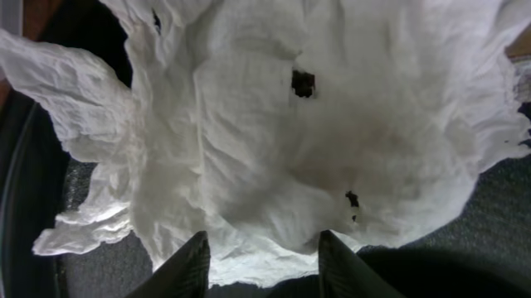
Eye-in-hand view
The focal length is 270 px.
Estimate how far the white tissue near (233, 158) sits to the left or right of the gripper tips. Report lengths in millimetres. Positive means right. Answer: -11
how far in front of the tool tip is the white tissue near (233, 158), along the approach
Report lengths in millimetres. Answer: 17
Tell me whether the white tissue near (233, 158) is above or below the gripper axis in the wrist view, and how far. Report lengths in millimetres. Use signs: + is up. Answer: 26
